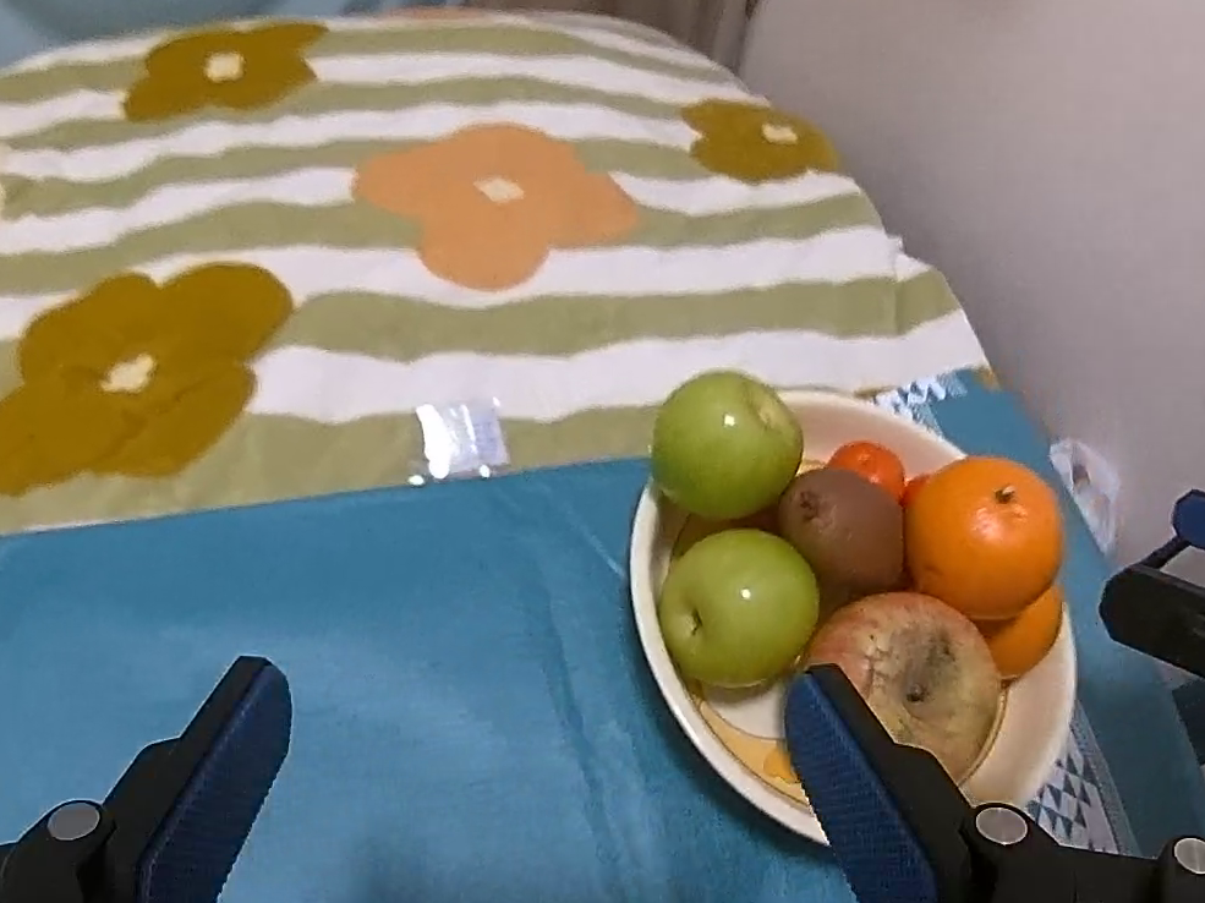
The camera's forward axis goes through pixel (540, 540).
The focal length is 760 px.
(1) Find the small round green apple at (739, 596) in the camera frame (x right, y down, z forward) and report its coordinates in cm.
Solution: (6.3, 4.0, 22.9)
